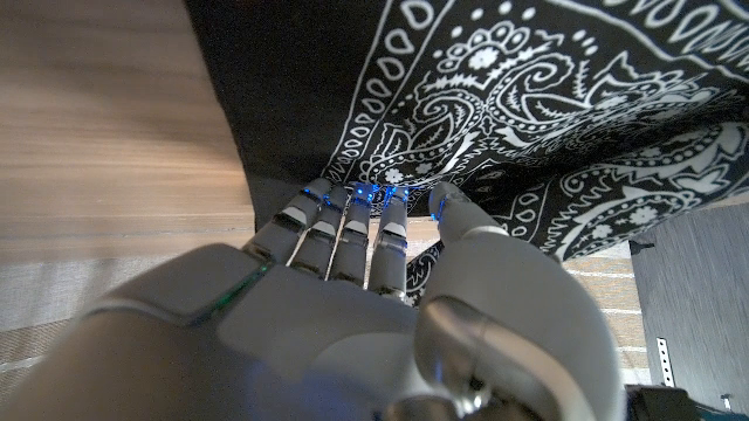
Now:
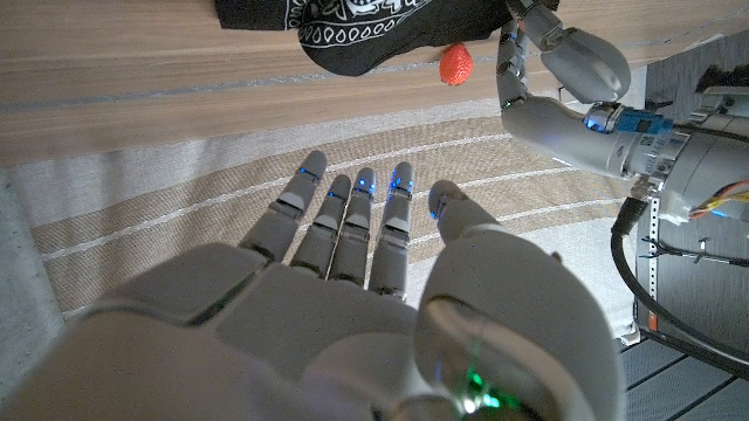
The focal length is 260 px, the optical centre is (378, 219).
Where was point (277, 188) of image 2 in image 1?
hidden
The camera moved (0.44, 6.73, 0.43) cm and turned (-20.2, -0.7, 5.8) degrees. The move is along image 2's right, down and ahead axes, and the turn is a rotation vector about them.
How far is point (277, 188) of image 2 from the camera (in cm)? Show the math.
Same point in image 1: hidden, so can't triangulate
Estimated depth ≈ 60.4 cm
